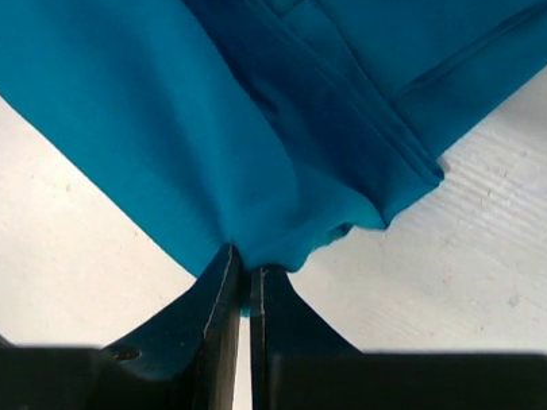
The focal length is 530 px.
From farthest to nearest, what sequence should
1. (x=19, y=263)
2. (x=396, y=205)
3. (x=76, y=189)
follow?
(x=19, y=263) → (x=76, y=189) → (x=396, y=205)

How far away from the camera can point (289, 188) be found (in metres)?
0.158

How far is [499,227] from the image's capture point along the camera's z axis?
0.235 m

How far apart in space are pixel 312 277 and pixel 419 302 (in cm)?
6.0

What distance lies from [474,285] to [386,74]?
0.107 metres

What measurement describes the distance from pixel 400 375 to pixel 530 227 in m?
0.222

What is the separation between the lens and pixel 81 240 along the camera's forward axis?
0.395 metres

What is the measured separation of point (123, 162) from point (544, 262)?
7.16 inches

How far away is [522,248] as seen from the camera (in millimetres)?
234

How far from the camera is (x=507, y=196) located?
229 mm

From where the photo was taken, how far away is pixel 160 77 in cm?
17.2

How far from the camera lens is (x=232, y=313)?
0.093 metres

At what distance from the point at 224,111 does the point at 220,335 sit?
0.098 meters

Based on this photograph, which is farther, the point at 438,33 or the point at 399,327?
the point at 399,327

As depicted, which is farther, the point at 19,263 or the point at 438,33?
the point at 19,263

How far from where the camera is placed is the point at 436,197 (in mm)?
246

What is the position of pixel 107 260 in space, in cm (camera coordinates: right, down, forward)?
(-12.2, 4.1, 38.7)

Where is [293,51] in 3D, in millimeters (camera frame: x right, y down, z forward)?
(9, -71, 245)

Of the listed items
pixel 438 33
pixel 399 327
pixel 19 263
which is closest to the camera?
pixel 438 33

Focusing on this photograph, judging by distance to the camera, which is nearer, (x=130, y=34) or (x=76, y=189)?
(x=130, y=34)

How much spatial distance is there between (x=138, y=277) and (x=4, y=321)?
208 millimetres

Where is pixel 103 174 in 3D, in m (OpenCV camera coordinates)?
(-0.056, -0.010, 0.175)

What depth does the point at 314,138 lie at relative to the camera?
0.249 metres
